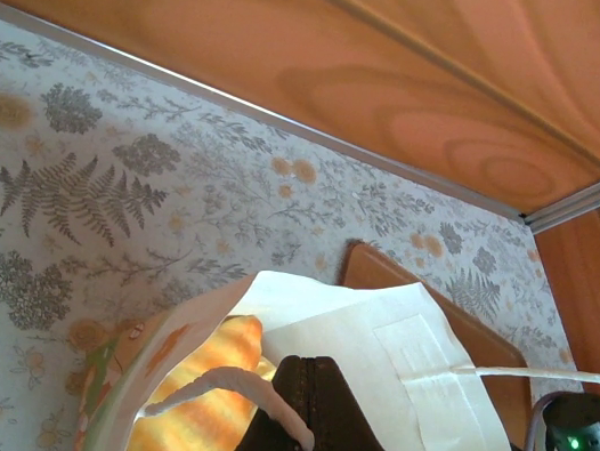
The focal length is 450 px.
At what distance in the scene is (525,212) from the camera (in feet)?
3.324

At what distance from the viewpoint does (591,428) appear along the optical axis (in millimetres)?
375

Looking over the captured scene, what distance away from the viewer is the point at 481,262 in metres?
0.796

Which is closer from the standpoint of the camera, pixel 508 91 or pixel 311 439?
pixel 311 439

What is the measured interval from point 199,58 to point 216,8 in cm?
7.7

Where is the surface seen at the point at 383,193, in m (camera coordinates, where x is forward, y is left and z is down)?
(0.714, -0.134, -0.051)

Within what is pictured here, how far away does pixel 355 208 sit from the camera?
0.660m

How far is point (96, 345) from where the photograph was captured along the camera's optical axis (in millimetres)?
387

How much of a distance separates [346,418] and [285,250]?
1.593 feet

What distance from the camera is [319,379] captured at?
0.257 feet

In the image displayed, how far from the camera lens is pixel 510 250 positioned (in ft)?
2.861

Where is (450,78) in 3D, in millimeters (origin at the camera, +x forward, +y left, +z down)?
(645, -218, -214)

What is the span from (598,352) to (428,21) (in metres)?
0.712

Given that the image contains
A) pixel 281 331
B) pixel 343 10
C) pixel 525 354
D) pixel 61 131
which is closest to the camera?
pixel 281 331

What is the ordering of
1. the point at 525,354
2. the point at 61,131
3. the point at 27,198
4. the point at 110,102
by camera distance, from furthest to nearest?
the point at 525,354, the point at 110,102, the point at 61,131, the point at 27,198

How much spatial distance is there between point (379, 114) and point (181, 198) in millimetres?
357

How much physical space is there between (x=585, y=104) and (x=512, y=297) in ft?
1.135

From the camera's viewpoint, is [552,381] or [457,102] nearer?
[457,102]

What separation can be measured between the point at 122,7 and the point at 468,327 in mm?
644

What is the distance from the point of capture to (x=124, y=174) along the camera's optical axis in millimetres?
469

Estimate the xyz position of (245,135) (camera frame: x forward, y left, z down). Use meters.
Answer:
(0.595, 0.072, -0.120)

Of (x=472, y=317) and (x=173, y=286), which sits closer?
(x=173, y=286)

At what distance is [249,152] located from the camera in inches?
23.01
